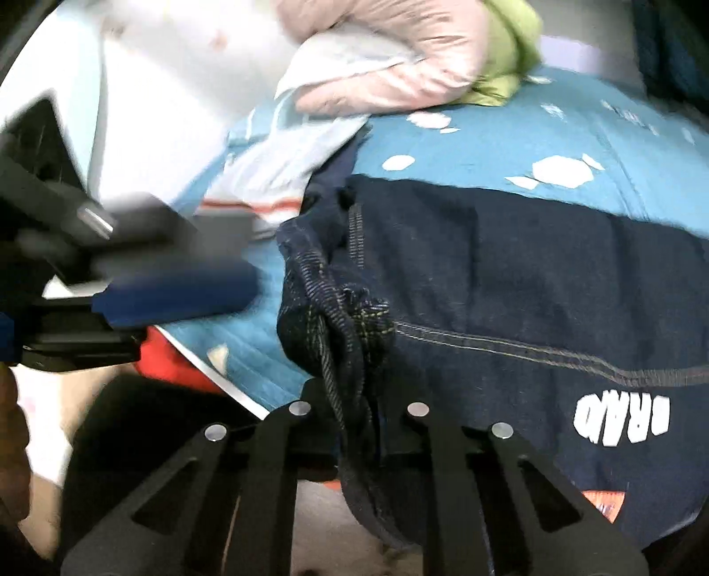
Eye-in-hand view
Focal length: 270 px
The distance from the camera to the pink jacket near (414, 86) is 16 in.
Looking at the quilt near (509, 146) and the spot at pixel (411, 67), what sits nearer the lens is the quilt near (509, 146).
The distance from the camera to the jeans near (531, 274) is 6 in.
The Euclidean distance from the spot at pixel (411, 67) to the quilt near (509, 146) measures 11 in.
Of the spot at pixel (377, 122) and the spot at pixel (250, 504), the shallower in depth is the spot at pixel (250, 504).
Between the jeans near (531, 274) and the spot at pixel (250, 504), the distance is 8 in.
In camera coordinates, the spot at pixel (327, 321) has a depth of 4 in.
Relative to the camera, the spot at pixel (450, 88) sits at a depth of 15 in.
